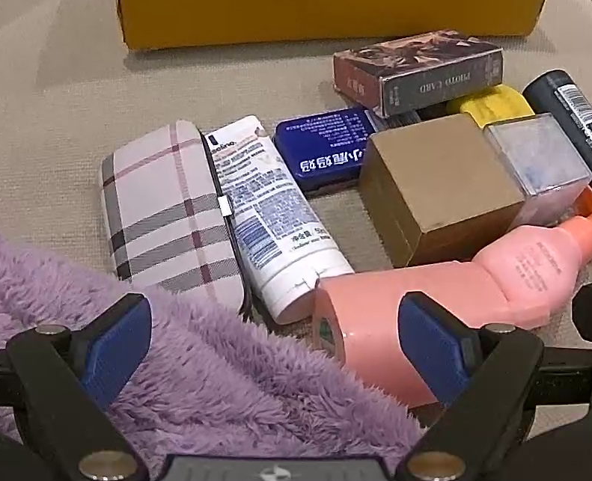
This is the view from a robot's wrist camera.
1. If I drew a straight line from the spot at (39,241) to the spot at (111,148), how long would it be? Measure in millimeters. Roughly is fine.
67 mm
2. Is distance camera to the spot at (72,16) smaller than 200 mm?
nope
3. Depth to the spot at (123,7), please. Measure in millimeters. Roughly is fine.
285 mm
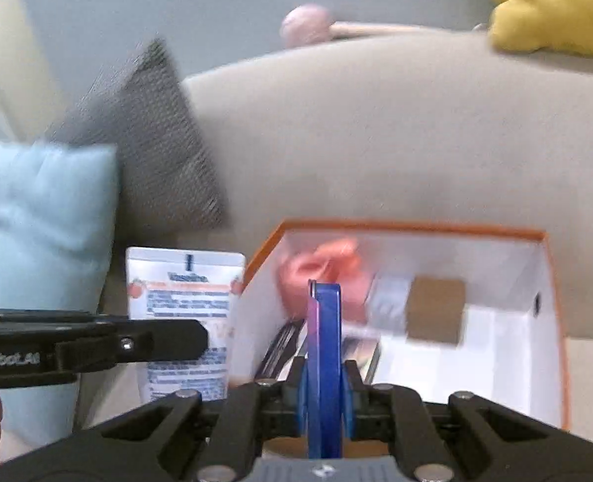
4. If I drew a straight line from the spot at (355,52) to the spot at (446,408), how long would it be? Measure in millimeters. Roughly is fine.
387 mm
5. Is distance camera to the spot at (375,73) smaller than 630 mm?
yep
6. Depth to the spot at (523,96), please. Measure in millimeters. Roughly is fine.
293 mm
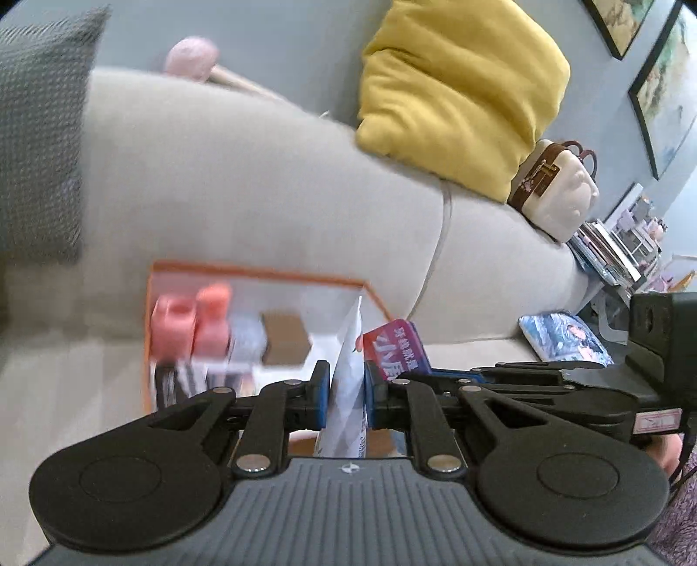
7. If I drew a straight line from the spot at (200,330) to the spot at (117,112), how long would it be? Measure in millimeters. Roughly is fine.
266 mm
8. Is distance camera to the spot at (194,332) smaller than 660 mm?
yep
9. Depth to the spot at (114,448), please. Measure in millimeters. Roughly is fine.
53 mm
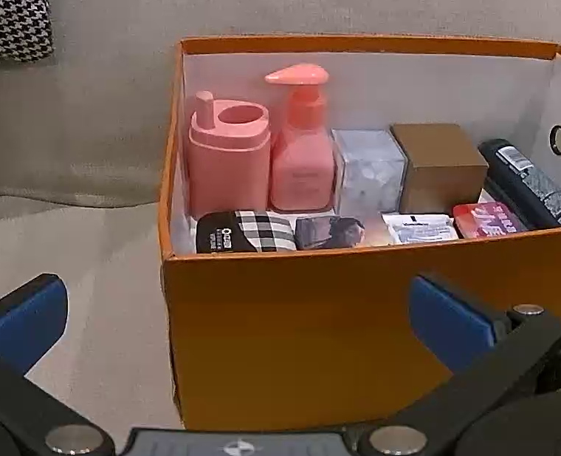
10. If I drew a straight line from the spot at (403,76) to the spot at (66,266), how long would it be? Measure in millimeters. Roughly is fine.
262 mm
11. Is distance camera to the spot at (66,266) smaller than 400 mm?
yep
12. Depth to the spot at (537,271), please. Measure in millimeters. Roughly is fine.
203 mm
